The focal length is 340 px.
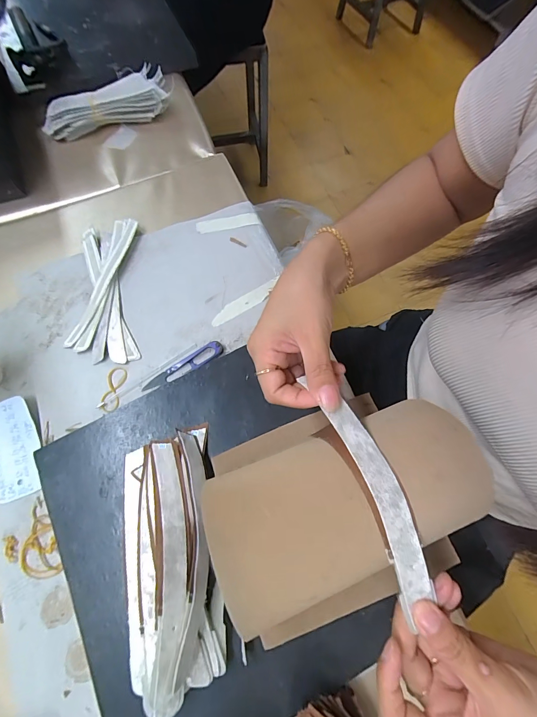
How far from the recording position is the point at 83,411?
0.374m

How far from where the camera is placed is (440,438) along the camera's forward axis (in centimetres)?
21.9

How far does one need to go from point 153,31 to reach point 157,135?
22.3cm

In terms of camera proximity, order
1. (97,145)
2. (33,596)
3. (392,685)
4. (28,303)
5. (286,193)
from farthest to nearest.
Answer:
1. (286,193)
2. (97,145)
3. (28,303)
4. (33,596)
5. (392,685)

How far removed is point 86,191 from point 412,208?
44.9 cm

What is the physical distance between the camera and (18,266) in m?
0.437

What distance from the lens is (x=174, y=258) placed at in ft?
1.433

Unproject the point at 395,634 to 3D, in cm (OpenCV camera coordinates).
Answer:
(8.2, 17.8, 21.7)

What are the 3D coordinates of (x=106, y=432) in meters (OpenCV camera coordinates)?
(-0.166, 0.076, 0.344)

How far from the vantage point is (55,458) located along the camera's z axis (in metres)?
0.334

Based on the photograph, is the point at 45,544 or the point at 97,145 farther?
the point at 97,145

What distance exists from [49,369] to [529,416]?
45.0 centimetres

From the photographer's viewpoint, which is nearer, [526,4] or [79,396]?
[79,396]

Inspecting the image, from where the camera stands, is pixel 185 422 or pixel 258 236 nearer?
pixel 185 422

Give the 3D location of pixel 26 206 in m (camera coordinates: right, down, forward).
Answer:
(-0.352, -0.221, 0.489)

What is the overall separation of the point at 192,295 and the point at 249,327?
0.281 feet

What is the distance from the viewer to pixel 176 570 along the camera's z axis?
0.268 metres

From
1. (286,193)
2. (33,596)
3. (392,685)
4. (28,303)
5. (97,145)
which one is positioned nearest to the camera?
(392,685)

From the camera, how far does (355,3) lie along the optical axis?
1628 mm

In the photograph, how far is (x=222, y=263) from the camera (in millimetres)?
439

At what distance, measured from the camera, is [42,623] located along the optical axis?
307 mm

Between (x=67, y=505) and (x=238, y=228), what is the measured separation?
376 mm

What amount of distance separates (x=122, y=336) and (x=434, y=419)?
13.42 inches
